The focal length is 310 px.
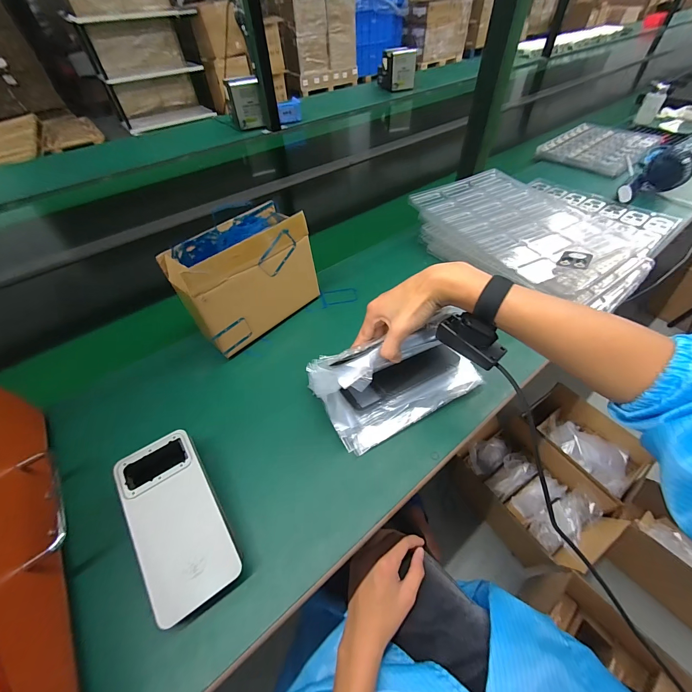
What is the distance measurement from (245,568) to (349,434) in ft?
0.534

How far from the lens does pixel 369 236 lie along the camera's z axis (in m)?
0.674

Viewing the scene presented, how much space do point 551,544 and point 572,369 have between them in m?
0.771

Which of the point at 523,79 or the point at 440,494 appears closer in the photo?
the point at 440,494

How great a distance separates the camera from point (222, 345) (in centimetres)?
44.5

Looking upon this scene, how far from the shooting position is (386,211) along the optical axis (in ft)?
2.215

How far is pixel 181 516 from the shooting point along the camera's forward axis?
0.966 ft

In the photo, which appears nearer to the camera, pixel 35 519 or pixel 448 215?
pixel 35 519

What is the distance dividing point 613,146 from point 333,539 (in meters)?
1.215

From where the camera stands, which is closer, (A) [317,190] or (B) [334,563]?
(B) [334,563]

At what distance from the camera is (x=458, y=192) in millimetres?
621

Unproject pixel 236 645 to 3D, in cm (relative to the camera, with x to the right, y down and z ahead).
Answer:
(-9.3, 25.6, 26.3)

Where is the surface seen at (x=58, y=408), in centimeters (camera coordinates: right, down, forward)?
(-38.3, 8.3, 41.1)

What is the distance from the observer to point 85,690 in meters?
0.241

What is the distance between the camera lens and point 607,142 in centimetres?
89.8

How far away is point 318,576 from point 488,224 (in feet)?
1.877

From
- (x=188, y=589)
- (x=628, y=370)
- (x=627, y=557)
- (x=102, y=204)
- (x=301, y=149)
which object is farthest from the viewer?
(x=301, y=149)

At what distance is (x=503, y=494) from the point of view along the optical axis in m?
0.873

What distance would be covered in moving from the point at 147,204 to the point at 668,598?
6.605ft

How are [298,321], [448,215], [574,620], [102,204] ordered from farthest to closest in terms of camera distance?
1. [102,204]
2. [574,620]
3. [448,215]
4. [298,321]

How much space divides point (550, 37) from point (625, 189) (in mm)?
1977

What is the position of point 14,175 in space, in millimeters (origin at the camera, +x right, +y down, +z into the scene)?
(-1254, -645, 1166)

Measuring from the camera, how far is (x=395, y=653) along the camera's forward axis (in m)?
0.382
